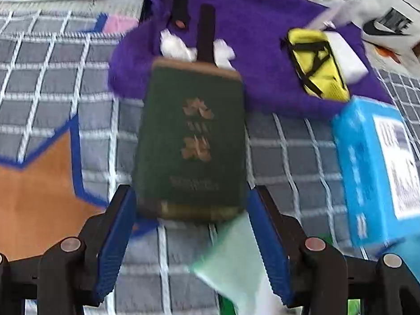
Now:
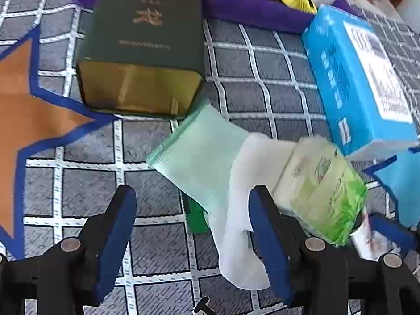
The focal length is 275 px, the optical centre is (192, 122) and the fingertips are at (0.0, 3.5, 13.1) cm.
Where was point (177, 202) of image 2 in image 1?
[213, 299]
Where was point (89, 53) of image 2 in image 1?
[143, 188]
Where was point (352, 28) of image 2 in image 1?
[380, 121]
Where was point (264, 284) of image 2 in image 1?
out of view
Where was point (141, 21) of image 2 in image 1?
[190, 155]
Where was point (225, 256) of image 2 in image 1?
out of view
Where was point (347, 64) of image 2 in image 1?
[373, 165]
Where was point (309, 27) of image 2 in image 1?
[340, 114]
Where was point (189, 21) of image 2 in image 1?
[234, 148]
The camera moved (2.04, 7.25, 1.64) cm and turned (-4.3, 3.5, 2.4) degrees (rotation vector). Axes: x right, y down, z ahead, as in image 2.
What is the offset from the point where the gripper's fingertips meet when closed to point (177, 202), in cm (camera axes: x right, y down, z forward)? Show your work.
Same point in image 1: (213, 299)
Lens distortion: too large to triangulate
Depth by eye ≈ 18.2 cm
Right of the camera ≈ -1.0 cm
Down from the camera ≈ 5.5 cm
Offset = (right, down, depth) - fingertips = (-1.0, 5.5, 18.2) - (0.0, 3.5, 13.1) = (-1.0, 2.0, 5.1) cm
Between the fingers? no
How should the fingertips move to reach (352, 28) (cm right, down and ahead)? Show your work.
Same point in image 1: (380, 121)
Lens distortion: too large to triangulate
Depth by eye ≈ 24.6 cm
Right of the camera ≈ 17.1 cm
Down from the camera ≈ -10.0 cm
Offset = (right, down, depth) - fingertips = (17.1, -10.0, 24.6) - (0.0, 3.5, 13.1) = (17.1, -13.5, 11.5) cm
Between the fingers? no
